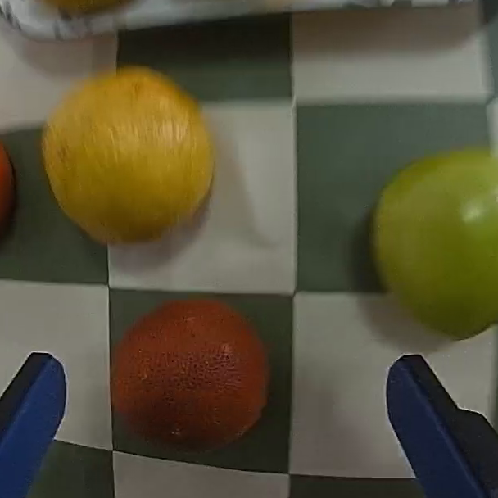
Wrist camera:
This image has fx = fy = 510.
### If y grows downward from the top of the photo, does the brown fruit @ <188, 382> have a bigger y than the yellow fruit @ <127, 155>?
yes

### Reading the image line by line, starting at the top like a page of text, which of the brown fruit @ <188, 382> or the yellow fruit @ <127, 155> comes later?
the brown fruit

